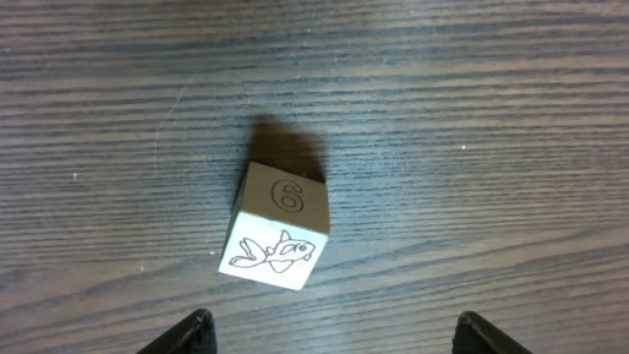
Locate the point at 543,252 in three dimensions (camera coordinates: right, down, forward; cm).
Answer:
(10.6, 3.5, 17.7)

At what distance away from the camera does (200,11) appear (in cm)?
11.8

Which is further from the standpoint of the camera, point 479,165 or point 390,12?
point 479,165

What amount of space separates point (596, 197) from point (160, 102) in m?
0.174

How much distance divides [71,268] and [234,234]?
0.311 feet

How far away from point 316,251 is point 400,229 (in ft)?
0.158

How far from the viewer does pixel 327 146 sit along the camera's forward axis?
0.144 m

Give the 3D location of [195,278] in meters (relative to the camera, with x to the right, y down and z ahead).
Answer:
(-0.054, 0.046, 0.181)

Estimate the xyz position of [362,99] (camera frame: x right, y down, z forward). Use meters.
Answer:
(0.016, -0.026, 0.134)

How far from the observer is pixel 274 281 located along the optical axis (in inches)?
5.63

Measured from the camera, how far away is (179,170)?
0.148 metres

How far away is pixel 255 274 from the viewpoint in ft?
0.460

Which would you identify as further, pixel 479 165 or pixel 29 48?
pixel 479 165

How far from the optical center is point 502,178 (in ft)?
0.503

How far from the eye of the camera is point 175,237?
16.7 cm

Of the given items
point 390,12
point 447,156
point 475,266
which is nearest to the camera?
point 390,12

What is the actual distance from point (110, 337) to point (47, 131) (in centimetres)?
11.7

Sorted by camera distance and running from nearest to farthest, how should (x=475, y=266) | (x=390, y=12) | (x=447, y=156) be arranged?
(x=390, y=12), (x=447, y=156), (x=475, y=266)

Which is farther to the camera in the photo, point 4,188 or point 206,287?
point 206,287

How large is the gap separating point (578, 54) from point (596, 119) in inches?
1.13

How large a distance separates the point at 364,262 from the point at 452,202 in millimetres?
48

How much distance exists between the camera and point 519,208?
0.162m

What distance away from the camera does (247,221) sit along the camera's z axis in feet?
0.413
